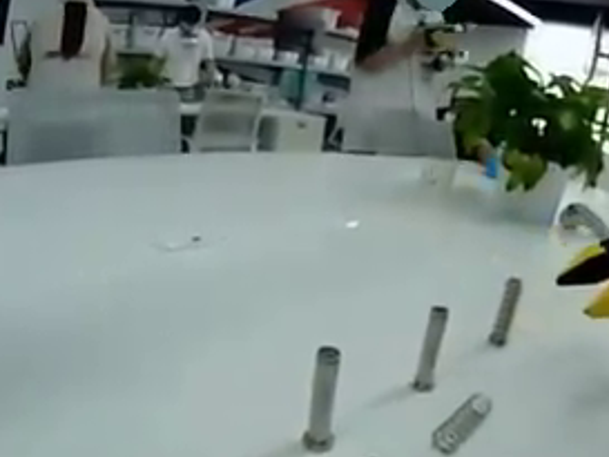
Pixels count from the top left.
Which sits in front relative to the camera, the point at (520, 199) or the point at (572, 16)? The point at (520, 199).
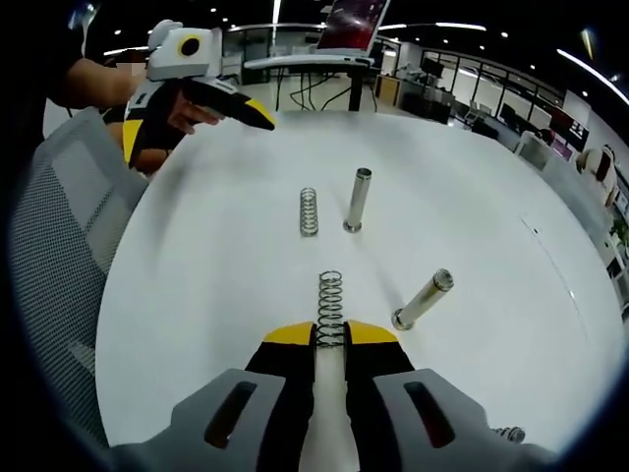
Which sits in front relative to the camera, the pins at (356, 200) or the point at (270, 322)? The point at (270, 322).
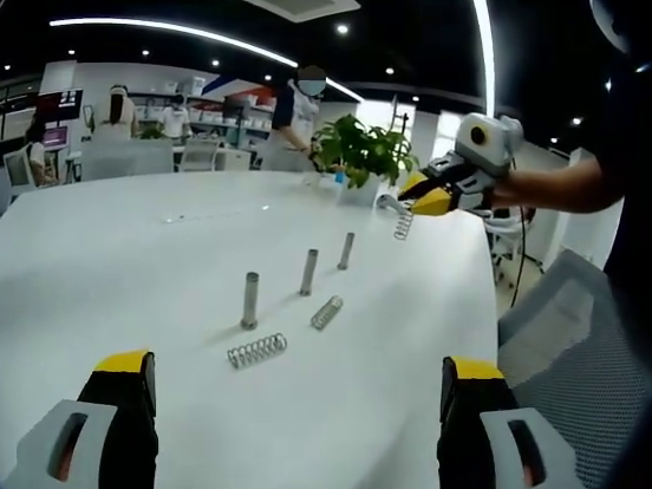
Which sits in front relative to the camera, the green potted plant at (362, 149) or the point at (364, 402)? The point at (364, 402).
